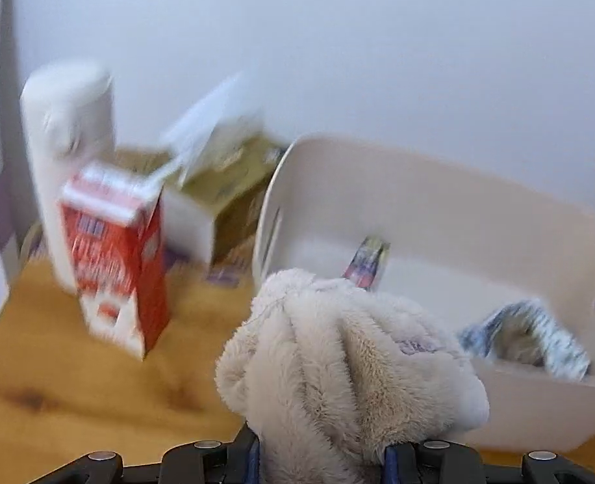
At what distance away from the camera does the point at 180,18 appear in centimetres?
47.7

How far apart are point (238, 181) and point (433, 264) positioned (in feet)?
0.634

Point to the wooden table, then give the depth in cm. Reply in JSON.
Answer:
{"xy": [65, 389], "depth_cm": 30.9}

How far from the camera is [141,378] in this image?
1.080ft

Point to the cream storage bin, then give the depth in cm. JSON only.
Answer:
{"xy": [571, 402], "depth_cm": 26.7}

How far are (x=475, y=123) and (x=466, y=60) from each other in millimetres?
74

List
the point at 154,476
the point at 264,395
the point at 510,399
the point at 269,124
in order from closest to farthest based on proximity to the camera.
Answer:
the point at 154,476 < the point at 264,395 < the point at 510,399 < the point at 269,124

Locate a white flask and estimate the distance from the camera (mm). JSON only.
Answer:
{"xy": [68, 142], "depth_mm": 319}

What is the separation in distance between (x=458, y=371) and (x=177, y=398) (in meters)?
0.255

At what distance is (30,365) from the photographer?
31.7cm

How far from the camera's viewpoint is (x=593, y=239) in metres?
0.372

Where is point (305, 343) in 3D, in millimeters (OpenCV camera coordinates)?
(2, 25, 119)

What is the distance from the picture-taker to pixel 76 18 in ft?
1.563

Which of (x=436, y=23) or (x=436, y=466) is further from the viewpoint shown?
(x=436, y=23)

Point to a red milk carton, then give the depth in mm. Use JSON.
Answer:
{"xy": [117, 265], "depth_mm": 289}

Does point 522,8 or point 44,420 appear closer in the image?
point 44,420

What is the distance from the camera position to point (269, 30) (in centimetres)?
47.2

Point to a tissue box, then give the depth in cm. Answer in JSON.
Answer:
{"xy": [227, 187], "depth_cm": 41.1}

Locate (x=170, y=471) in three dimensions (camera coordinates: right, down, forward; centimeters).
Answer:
(-2.6, 4.4, 8.4)

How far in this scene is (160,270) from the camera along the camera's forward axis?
0.327m

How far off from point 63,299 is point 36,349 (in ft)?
0.176

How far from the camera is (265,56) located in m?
0.491
